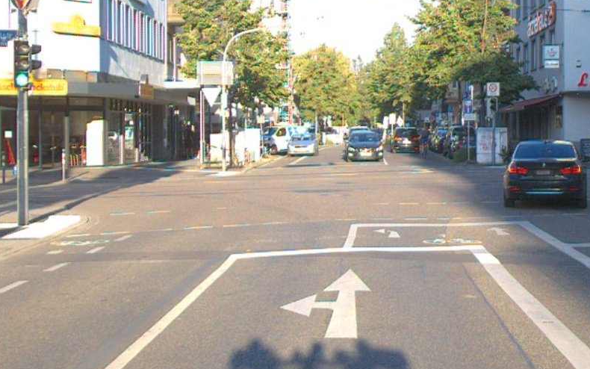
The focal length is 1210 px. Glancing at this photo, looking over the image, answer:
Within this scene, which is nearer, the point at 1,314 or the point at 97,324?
the point at 97,324

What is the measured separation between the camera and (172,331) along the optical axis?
32.2 ft

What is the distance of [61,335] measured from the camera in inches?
392

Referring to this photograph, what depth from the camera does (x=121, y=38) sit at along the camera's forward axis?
52.1 m

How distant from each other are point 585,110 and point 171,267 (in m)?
44.1

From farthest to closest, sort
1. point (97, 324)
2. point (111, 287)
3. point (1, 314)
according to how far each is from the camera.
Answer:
point (111, 287) > point (1, 314) > point (97, 324)

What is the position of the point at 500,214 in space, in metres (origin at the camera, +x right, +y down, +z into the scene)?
(3.90, 0.53, 22.74)

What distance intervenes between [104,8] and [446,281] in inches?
1492

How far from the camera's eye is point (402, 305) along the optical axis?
10.8 m

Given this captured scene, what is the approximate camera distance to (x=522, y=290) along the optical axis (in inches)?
476

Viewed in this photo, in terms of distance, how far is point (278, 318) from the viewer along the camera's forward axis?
33.3 ft

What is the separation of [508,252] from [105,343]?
7501 millimetres

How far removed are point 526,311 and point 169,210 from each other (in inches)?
580

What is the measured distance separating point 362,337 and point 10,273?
693cm

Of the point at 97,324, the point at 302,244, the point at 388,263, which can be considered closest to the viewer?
the point at 97,324

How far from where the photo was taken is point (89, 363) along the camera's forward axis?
28.2 feet

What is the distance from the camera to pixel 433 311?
1038 cm

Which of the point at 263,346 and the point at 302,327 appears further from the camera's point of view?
the point at 302,327

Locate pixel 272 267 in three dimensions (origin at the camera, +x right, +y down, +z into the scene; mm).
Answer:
(-254, 915, 14261)

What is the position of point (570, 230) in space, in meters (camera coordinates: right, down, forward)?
(4.51, 0.72, 19.46)

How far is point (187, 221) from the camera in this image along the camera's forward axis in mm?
21494

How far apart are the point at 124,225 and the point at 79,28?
85.7ft
